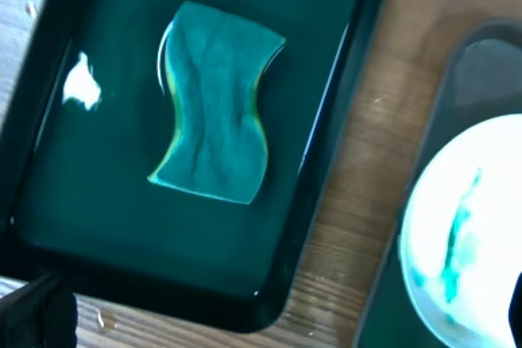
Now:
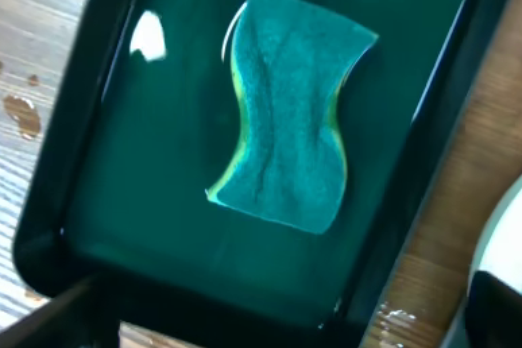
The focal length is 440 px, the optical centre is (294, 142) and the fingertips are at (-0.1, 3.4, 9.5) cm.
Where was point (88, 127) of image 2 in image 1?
[37, 127]
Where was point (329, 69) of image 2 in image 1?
[247, 66]
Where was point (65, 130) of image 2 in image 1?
[18, 127]
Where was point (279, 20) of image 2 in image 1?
[204, 27]
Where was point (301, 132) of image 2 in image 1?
[226, 117]
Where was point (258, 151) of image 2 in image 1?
[191, 135]
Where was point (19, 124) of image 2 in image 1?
out of view
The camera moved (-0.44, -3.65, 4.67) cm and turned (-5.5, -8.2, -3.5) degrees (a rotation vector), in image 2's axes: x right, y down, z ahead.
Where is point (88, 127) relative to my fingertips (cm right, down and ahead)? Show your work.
In image 1: (37, 127)
Lens distortion: small
Without the rotation = (37, 127) rotated by (5.5, 8.2, 3.5) degrees = (116, 74)
Shift in y = 74 − 127 = -53 px
Pixels from centre = 74 − 142 = -68 px
Depth = (focal length × move down − pixels from centre × move ahead) / shift = (440 × (-3.65) − (-68) × 4.67) / (-53) = (-1606 − (-317.56)) / (-53) = -1288.44 / (-53) = 24.3 cm
Right of the camera = (x − centre x) × depth / focal length = (88 − 294) × 24.3 / 440 = -11.4 cm
Down from the camera = (y − centre y) × depth / focal length = (127 − 142) × 24.3 / 440 = -0.8 cm
From the fingertips = (right, down, depth) − fingertips = (-11.4, -0.8, 24.3) − (-0.1, 3.4, 9.5) = (-11.3, -4.2, 14.8) cm
Between the fingers? no
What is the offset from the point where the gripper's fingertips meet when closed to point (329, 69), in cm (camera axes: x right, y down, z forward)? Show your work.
In image 1: (247, 66)
Lens distortion: small
Without the rotation = (247, 66) rotated by (5.5, 8.2, 3.5) degrees = (316, 21)
Shift in y = 21 − 69 = -48 px
Pixels from centre = 21 − 142 = -121 px
Depth = (focal length × move down − pixels from centre × move ahead) / shift = (440 × (-3.65) − (-121) × 4.67) / (-48) = (-1606 − (-565.07)) / (-48) = -1040.93 / (-48) = 21.7 cm
Right of the camera = (x − centre x) × depth / focal length = (329 − 294) × 21.7 / 440 = 1.7 cm
Down from the camera = (y − centre y) × depth / focal length = (69 − 142) × 21.7 / 440 = -3.6 cm
From the fingertips = (right, down, depth) − fingertips = (1.7, -3.6, 21.7) − (-0.1, 3.4, 9.5) = (1.8, -7.0, 12.2) cm
Between the fingers? no
